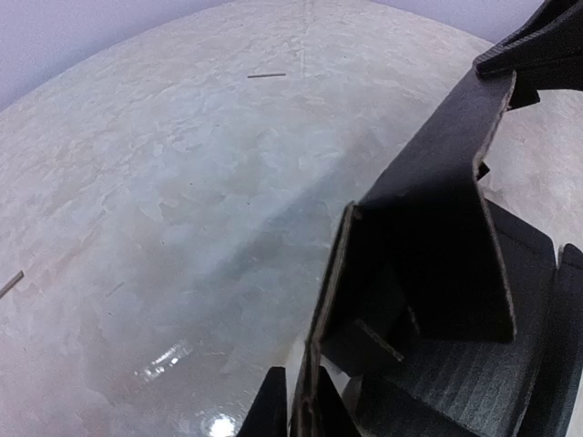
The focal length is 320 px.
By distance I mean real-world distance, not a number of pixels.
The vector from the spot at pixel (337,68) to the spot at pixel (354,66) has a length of 0.019 m.
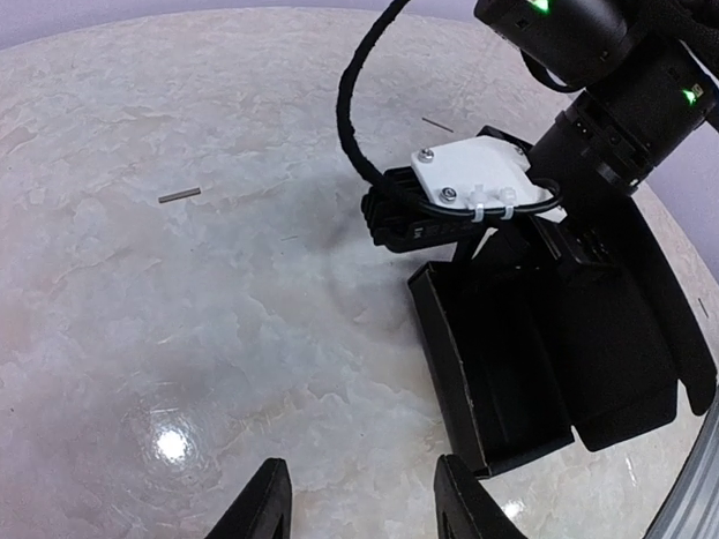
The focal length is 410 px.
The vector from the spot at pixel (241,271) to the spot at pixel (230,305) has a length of 0.024 m.
